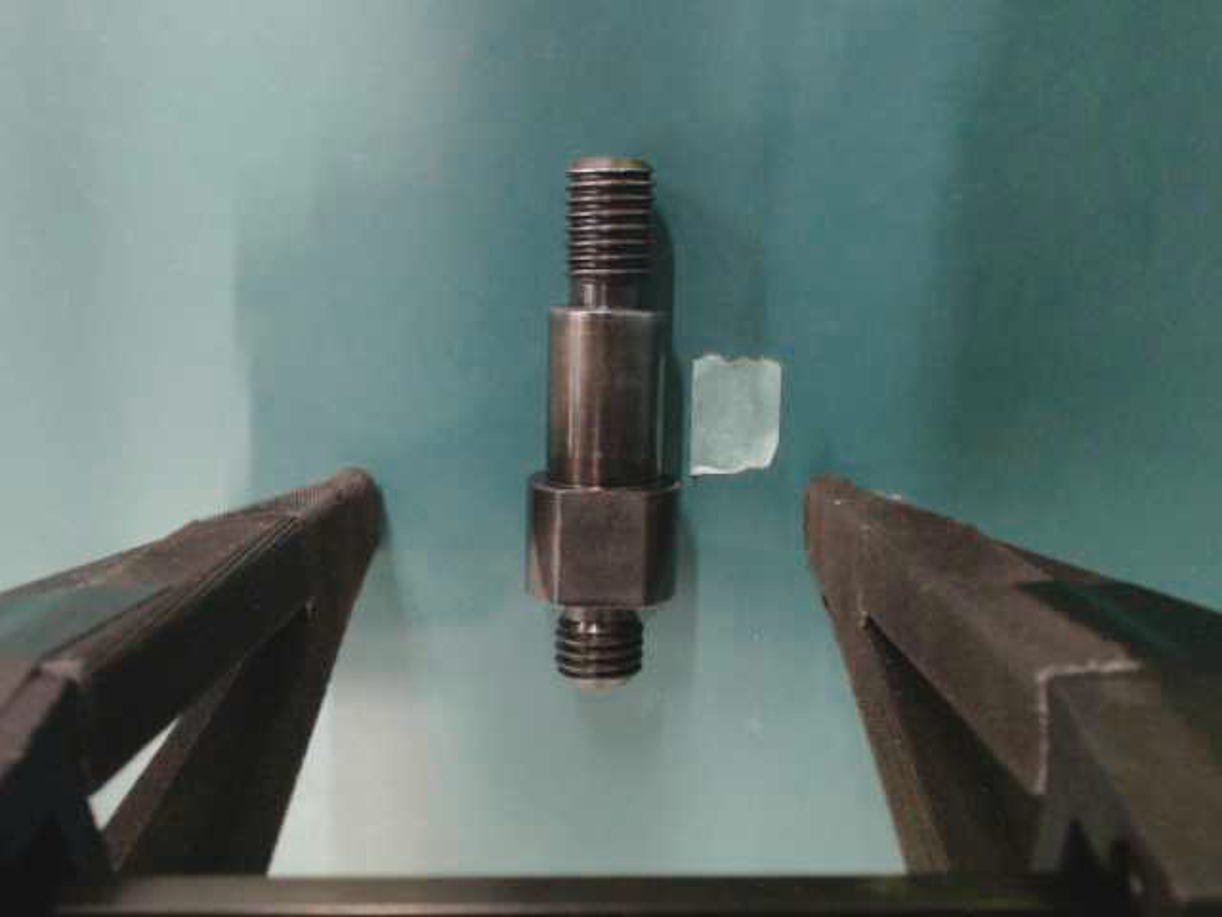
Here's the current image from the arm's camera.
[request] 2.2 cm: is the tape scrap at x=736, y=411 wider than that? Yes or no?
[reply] no
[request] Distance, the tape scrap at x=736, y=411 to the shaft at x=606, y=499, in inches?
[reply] roughly 1.0 in
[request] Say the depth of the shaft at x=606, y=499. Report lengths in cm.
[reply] roughly 15.1 cm
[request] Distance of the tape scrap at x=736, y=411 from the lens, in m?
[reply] roughly 0.164 m
